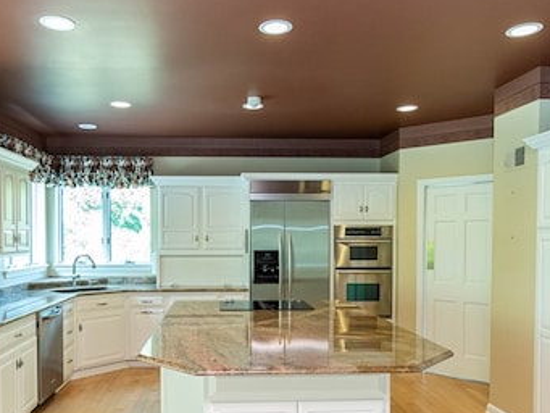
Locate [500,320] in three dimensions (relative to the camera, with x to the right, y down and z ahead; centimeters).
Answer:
(175, 90, 409)

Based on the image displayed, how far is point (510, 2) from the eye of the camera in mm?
2744

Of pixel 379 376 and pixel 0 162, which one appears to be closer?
pixel 379 376

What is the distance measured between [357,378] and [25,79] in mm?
3114

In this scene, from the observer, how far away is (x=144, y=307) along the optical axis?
552cm

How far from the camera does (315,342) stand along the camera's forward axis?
2.66 metres

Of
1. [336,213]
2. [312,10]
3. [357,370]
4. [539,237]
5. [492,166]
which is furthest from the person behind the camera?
[336,213]

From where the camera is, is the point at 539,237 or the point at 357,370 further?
the point at 539,237

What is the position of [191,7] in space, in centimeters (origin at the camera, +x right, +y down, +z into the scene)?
(-43, -99, 268)

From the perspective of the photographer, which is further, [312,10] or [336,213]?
[336,213]

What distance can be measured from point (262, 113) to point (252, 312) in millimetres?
2126

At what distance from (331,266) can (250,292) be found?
928mm

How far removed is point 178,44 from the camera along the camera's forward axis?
3.19 metres

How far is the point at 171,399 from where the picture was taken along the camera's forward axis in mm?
3217

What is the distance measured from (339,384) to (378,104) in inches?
115

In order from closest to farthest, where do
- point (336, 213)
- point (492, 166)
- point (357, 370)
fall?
point (357, 370) → point (492, 166) → point (336, 213)

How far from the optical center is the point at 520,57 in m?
3.59

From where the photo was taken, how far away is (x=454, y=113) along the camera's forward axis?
5167 mm

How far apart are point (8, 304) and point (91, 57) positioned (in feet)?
7.18

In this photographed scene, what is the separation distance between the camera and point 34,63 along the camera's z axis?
345 centimetres

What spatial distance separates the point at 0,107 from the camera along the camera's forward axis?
14.9 feet

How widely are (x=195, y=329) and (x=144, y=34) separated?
1.73m

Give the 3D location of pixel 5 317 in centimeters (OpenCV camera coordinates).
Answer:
(-190, 78, 347)
